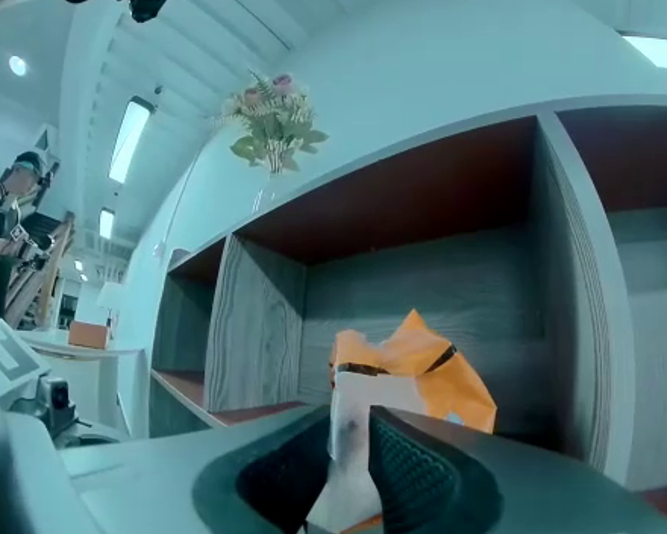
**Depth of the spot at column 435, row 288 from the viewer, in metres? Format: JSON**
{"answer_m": 0.229}

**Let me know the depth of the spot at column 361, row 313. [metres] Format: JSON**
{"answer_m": 0.277}

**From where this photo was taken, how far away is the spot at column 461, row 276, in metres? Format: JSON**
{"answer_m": 0.215}

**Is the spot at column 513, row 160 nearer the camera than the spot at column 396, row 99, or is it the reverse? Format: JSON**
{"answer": "spot at column 513, row 160"}

